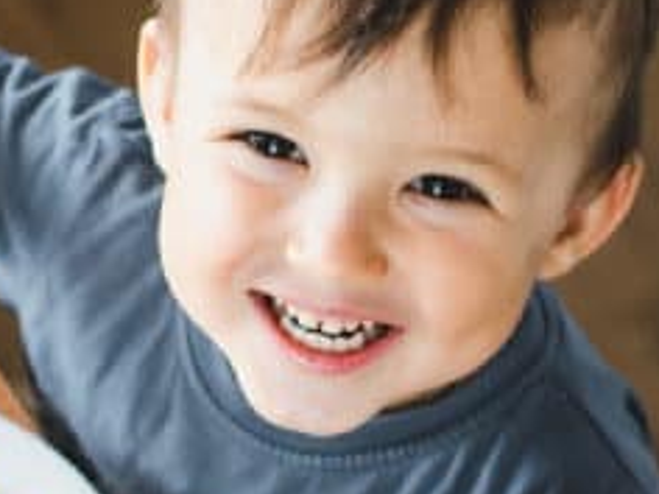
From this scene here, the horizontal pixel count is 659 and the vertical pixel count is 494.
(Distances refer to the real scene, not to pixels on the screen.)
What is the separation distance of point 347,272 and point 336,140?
0.05m

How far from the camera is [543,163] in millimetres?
847

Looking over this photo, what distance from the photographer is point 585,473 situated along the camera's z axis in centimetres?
97

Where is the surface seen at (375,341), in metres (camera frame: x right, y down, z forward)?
(0.02, 0.04, 0.90)

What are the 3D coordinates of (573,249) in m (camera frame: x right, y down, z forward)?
(0.11, 0.00, 0.94)

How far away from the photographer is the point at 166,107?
3.00 feet

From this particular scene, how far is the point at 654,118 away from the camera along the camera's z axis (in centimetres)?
206

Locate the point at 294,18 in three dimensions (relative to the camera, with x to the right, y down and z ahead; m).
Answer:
(-0.01, -0.09, 0.82)

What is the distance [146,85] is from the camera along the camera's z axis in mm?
938

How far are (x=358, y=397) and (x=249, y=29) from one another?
0.59 feet

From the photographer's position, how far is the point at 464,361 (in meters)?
0.90

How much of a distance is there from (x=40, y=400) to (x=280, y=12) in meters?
0.37

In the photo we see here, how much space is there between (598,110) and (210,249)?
17cm

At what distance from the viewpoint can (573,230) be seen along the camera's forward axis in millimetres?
924

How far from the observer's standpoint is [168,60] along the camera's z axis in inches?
35.4

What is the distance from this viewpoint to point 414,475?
0.98m

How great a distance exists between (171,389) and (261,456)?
0.06 metres

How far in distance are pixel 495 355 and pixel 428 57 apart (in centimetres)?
22
